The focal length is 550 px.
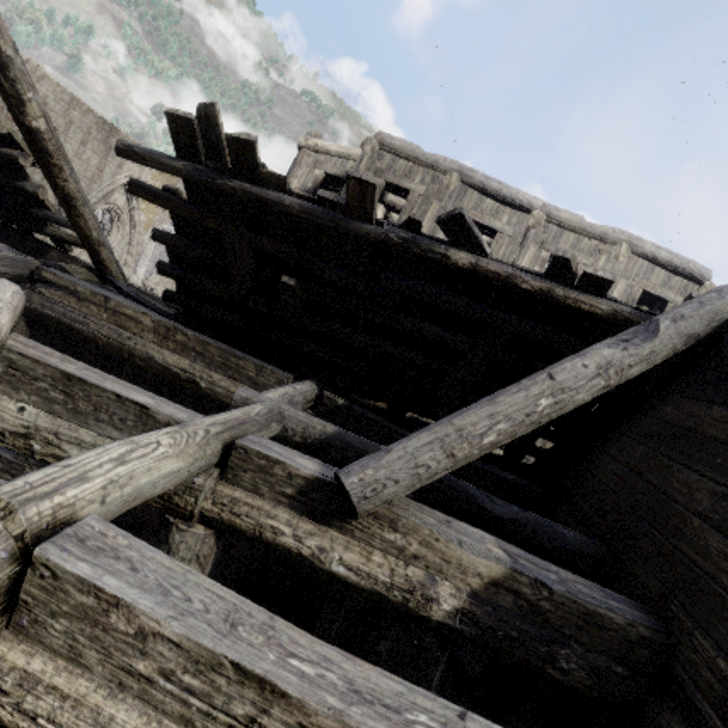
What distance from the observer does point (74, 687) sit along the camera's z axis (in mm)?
2220

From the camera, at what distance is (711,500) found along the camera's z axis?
465 cm

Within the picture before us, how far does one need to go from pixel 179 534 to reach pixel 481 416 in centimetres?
280

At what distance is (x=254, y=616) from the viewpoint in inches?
95.9

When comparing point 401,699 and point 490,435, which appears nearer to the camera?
point 401,699

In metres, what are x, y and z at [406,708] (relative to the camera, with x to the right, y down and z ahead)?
(0.19, 1.53, 2.26)

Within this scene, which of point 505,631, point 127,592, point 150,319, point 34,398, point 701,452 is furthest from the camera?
point 150,319

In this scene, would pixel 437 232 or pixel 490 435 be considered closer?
pixel 490 435

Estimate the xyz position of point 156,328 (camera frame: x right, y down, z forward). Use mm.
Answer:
(-3242, -512, 8921)

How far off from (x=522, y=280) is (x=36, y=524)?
5.68 m

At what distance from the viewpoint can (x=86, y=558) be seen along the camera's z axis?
234 centimetres

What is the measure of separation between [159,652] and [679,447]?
5.53 m

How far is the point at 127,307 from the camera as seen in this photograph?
29.5 ft

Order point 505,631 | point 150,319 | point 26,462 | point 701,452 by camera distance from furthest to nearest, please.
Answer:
point 26,462 → point 150,319 → point 701,452 → point 505,631

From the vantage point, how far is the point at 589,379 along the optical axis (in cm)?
502

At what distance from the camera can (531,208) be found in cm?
1346

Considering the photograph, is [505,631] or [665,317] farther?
[665,317]

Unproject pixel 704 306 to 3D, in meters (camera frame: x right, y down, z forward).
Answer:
(3.55, -0.58, 5.53)

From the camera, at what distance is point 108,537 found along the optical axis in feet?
8.27

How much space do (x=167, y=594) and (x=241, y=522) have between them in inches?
92.9

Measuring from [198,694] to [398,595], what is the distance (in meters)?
2.56

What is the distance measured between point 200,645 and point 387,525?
2.54 metres

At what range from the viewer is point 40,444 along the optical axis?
15.7ft
